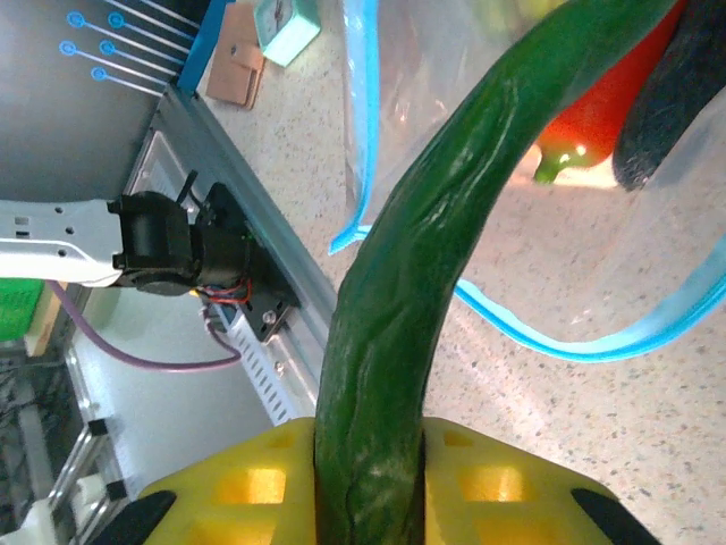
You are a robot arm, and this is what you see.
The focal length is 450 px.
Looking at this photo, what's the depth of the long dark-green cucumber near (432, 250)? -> Its depth is about 65mm.
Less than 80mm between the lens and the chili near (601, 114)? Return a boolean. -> false
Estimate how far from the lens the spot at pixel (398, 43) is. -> Its depth is about 363mm.
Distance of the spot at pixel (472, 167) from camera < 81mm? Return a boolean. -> true
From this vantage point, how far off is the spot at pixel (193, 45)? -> I'd estimate 608mm.
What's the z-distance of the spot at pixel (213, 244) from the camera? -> The depth is 432mm.
